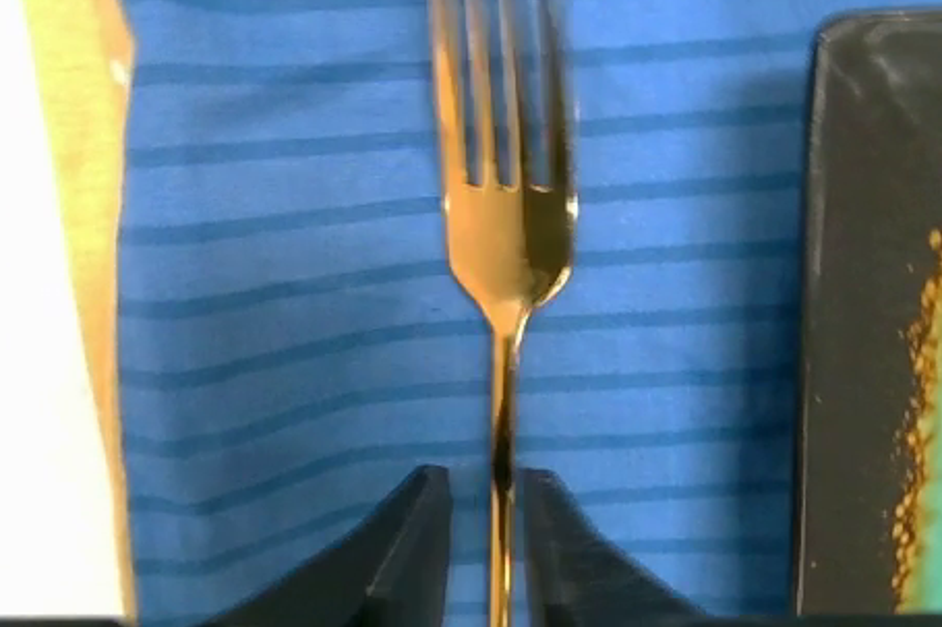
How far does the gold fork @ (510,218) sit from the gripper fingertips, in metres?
Roughly 0.048 metres
